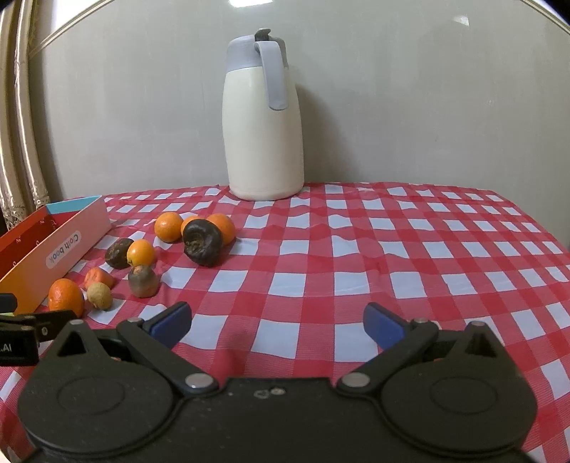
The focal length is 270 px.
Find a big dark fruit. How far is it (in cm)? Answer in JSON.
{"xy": [202, 240], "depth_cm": 25.8}
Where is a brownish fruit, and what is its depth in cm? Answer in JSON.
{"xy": [115, 256], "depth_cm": 25.6}
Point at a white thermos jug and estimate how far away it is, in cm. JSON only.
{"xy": [260, 107], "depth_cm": 33.7}
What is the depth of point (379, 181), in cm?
49.3
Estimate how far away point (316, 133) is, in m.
0.468
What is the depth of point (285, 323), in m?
0.191
